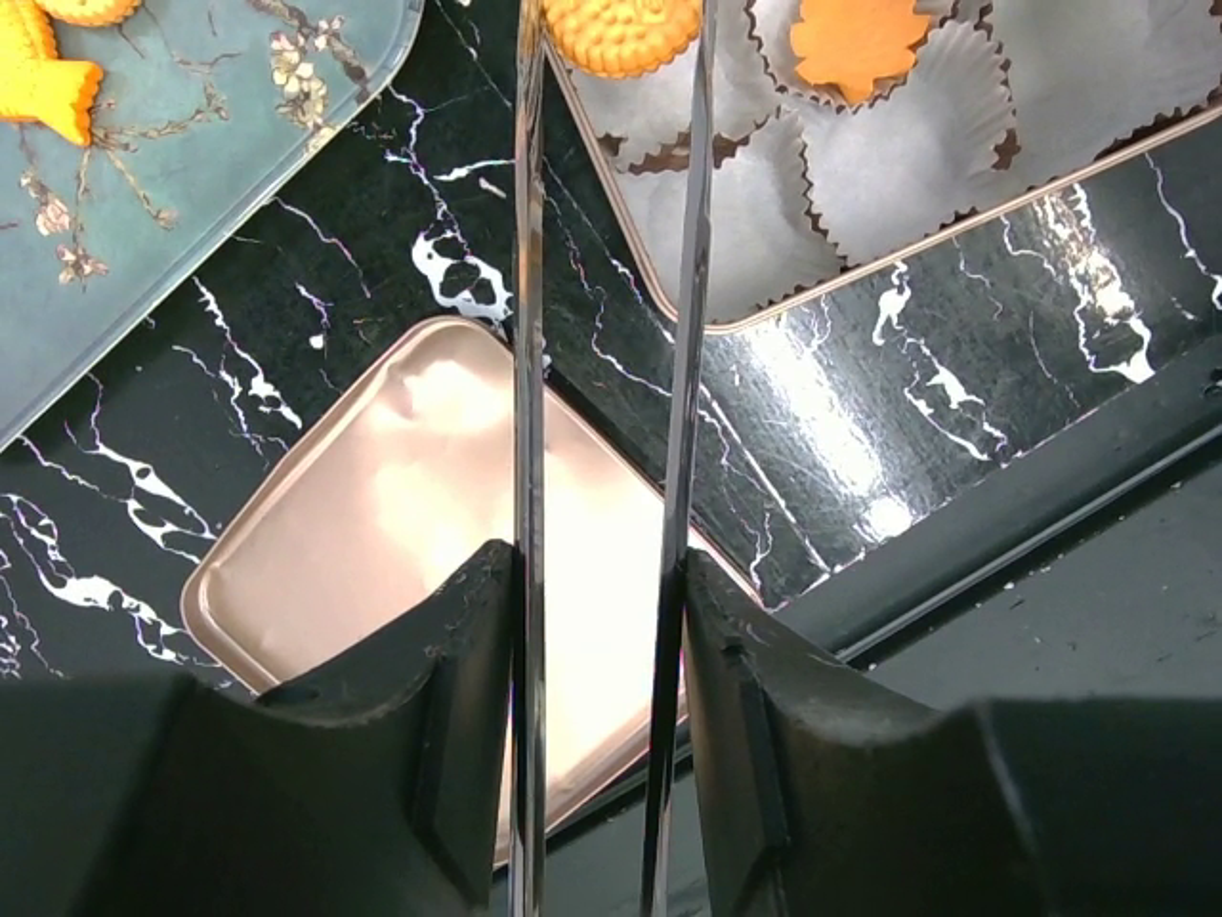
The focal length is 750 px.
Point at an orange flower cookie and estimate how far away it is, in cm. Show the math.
Location: (850, 42)
Edges: (795, 52), (913, 52)
Apparent size = 913 − 795 = 118 px
True size ≈ 3.7 cm
Distance from the camera = focal length × true size ÷ apparent size = 750 × 3.7 ÷ 118 = 23.5 cm
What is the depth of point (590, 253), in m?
0.28
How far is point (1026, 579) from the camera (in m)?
0.30
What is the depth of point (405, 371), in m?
0.29
